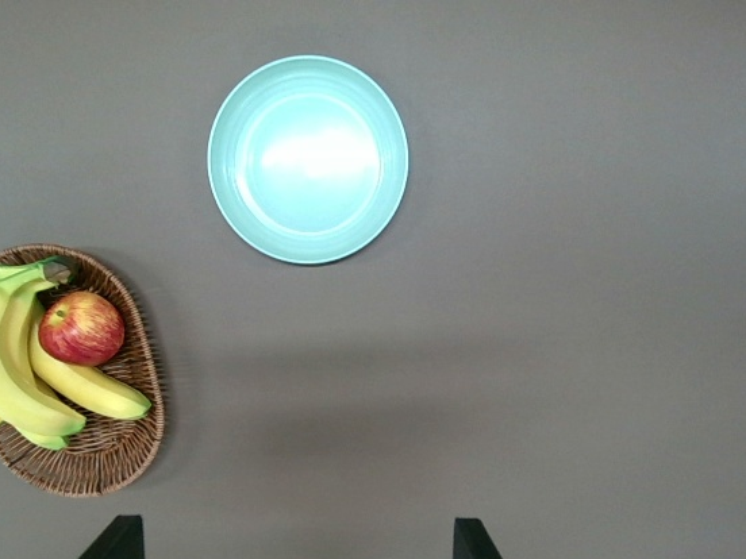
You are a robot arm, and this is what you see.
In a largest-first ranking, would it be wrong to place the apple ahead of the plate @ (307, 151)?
Yes.
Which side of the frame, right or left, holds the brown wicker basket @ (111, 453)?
Left.
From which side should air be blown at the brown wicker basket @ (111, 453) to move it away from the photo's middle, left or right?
Right.
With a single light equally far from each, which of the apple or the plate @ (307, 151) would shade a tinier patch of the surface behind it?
The apple.
